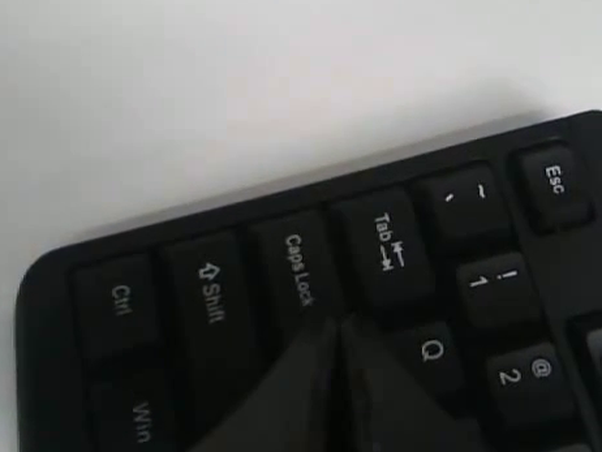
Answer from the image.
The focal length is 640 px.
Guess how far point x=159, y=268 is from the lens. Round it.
14 cm, roughly.
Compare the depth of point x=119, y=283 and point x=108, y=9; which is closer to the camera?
Point x=119, y=283 is closest.
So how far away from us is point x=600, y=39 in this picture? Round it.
Around 17 cm.
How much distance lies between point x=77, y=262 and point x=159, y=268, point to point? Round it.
The distance is about 2 cm.
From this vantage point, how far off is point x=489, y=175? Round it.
Depth: 14 cm.
